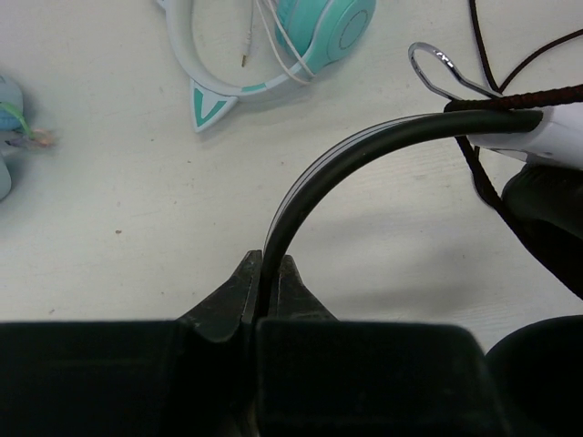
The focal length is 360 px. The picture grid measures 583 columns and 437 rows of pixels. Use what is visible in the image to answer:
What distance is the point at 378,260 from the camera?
0.32 meters

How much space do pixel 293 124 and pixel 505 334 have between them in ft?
0.86

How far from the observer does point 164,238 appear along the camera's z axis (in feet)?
1.19

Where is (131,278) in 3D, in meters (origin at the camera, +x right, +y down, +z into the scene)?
(-0.159, 0.058, 0.369)

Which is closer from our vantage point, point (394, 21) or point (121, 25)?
point (394, 21)

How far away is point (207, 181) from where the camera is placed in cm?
35.4

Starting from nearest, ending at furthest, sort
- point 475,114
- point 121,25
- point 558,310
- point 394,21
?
point 475,114 < point 558,310 < point 394,21 < point 121,25

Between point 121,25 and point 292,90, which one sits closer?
point 292,90

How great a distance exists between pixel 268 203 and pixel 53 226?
0.24 m

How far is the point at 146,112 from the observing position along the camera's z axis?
0.37 meters

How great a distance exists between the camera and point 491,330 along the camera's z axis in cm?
30.5

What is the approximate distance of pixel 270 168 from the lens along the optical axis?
13.49 inches

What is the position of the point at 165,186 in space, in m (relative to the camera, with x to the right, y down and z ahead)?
(-0.121, -0.036, 0.363)

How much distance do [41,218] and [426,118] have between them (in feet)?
1.38

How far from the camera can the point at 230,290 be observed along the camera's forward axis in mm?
101

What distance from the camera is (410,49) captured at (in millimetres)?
318

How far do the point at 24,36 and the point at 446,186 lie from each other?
475 millimetres
